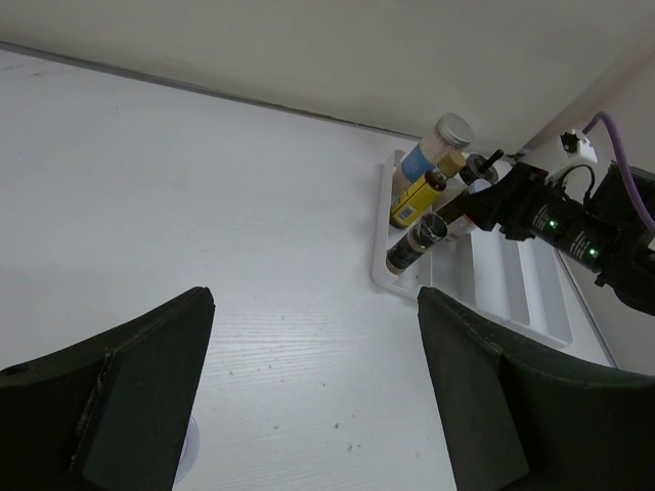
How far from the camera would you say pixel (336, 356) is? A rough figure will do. Approximately 19 in.
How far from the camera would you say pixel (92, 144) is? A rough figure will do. Approximately 19 in.
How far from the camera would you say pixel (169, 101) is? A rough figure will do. Approximately 22 in.
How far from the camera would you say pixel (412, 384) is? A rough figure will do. Approximately 20 in.
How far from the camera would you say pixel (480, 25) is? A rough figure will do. Approximately 25 in.
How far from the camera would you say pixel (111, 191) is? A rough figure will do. Approximately 18 in.
